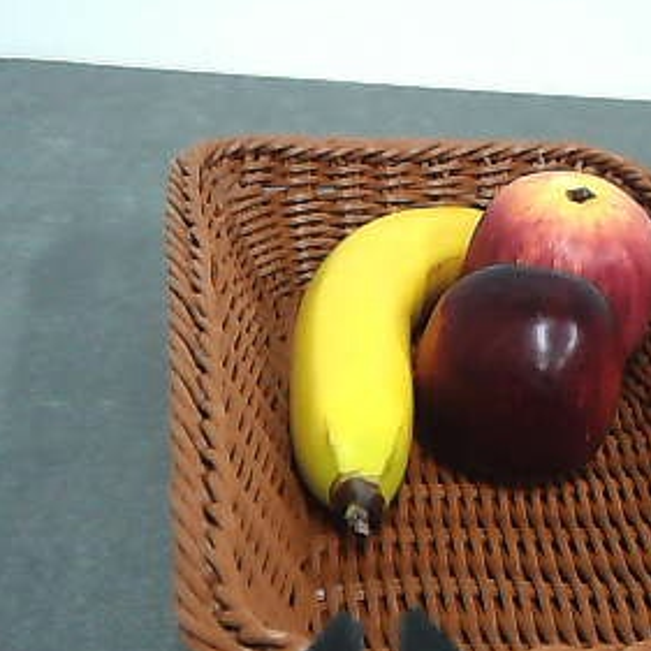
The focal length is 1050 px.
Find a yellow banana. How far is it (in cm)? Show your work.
Pixel: (367, 297)
Edges: (296, 335), (411, 369)
Size in pixels = sqrt((411 - 296)^2 + (369 - 335)^2) = 120 px
Physical size ≈ 3.8 cm
Depth = focal length * physical size / size in pixels = 1050 * 3.8 / 120 = 33.2 cm
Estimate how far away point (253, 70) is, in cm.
69.4
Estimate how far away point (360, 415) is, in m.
0.294
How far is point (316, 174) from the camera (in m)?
0.418
